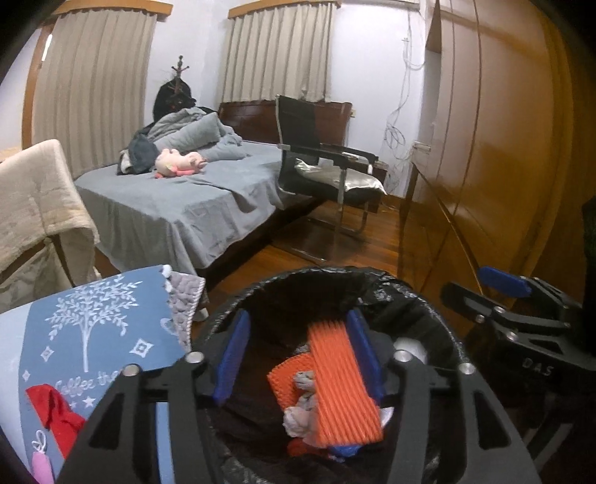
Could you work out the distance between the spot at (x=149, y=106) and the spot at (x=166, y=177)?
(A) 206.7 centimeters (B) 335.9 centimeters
A
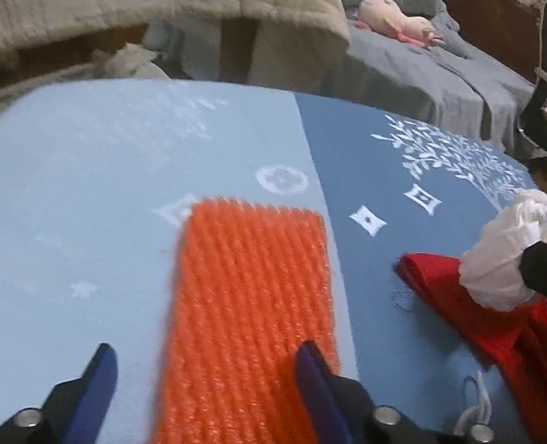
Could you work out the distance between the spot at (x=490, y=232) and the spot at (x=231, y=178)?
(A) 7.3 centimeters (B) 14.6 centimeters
B
